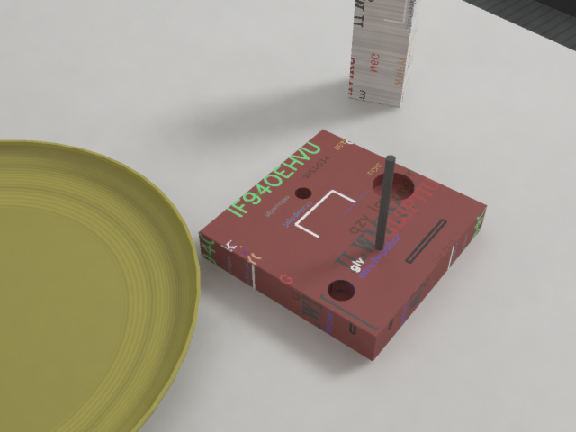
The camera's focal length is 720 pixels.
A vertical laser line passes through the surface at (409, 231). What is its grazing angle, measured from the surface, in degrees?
Around 90°.
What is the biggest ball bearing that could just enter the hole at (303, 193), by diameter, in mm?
Around 10 mm.
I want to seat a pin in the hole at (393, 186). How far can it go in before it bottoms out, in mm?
Around 8 mm.
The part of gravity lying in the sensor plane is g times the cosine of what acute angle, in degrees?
Around 44°.
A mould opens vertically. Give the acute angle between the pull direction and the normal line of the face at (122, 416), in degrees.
Around 21°.
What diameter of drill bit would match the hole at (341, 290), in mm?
Around 13 mm.
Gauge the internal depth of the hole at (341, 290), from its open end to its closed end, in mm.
Around 10 mm.
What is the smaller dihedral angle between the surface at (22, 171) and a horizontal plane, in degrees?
Around 21°.
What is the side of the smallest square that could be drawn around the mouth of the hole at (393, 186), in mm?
Around 24 mm.
